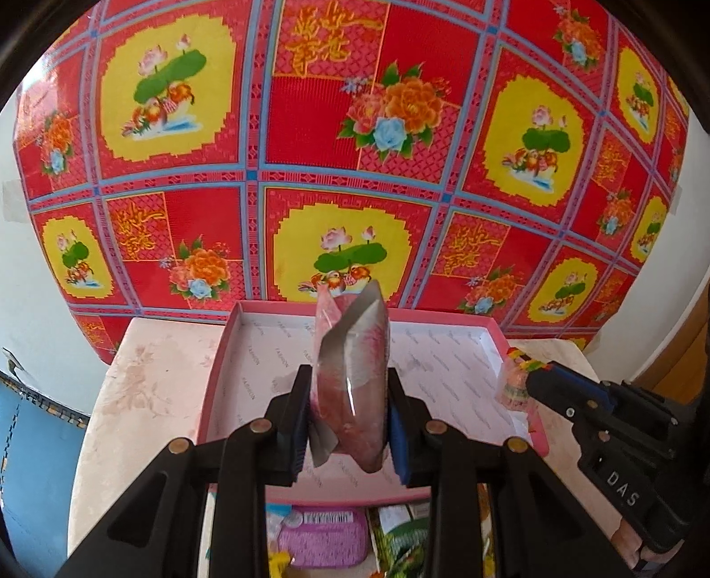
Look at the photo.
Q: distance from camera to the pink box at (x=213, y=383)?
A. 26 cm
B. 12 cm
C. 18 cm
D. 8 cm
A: C. 18 cm
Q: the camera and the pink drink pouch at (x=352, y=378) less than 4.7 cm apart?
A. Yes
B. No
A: B. No
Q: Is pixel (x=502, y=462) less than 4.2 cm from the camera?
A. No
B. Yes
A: A. No
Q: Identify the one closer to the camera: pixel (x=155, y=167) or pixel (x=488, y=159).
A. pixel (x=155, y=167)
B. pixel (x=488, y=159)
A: A. pixel (x=155, y=167)
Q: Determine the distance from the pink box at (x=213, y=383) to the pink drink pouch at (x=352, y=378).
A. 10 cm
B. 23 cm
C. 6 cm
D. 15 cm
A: D. 15 cm
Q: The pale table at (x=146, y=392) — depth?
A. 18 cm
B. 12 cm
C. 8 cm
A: A. 18 cm
